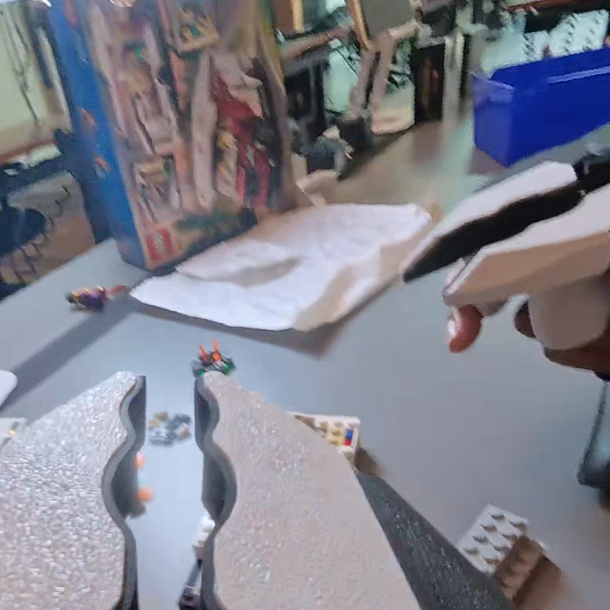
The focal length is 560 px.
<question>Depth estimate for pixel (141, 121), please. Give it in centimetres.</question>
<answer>58.8 centimetres.</answer>
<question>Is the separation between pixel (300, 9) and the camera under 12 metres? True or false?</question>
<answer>True.</answer>
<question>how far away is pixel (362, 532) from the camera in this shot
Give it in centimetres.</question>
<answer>8.3 centimetres.</answer>
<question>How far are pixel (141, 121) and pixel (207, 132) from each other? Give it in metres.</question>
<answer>0.079 metres.</answer>
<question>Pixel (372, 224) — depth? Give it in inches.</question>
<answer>25.0 inches.</answer>
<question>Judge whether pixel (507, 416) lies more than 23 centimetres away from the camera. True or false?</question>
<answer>True.</answer>
